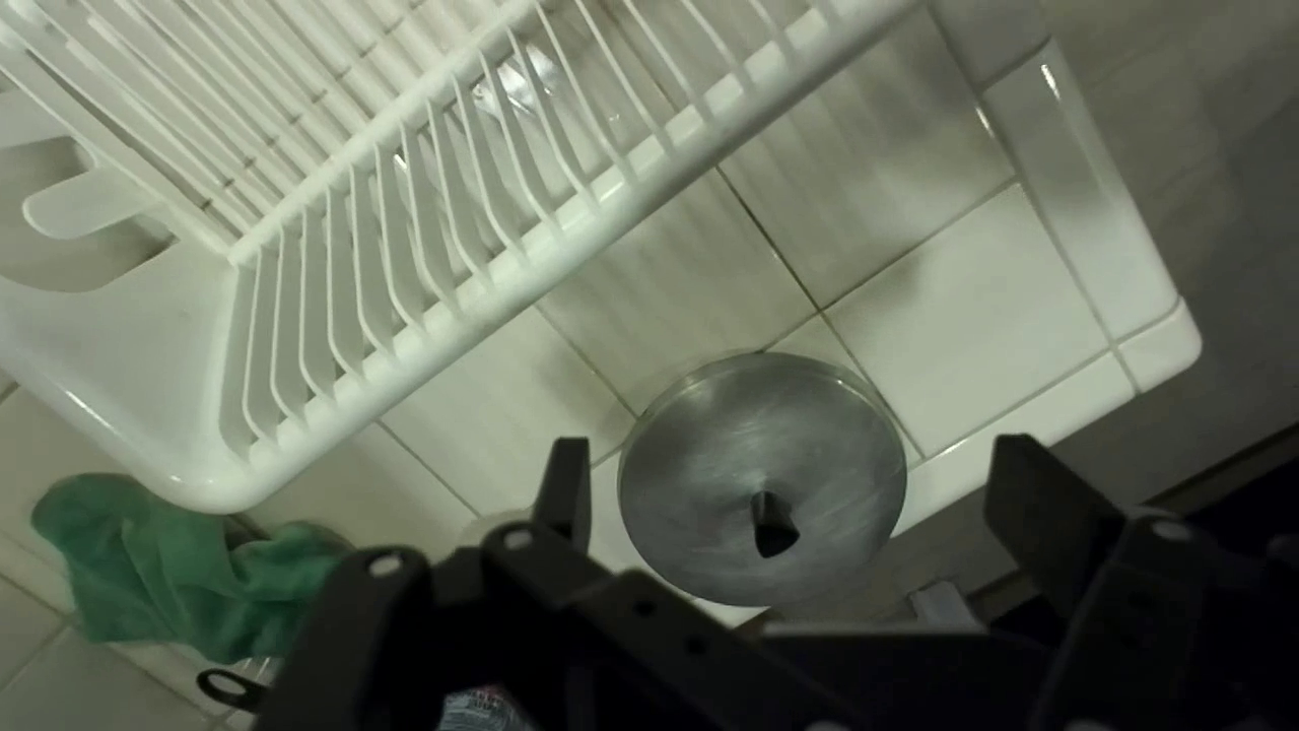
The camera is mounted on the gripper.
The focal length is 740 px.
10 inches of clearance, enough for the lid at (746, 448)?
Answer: yep
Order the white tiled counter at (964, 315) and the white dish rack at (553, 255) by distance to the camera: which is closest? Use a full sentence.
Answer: Of the white tiled counter at (964, 315) and the white dish rack at (553, 255), the lower depth value goes to the white dish rack.
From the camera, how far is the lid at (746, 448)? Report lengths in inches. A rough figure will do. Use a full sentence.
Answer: The lid at (746, 448) has a depth from the camera of 15 inches.
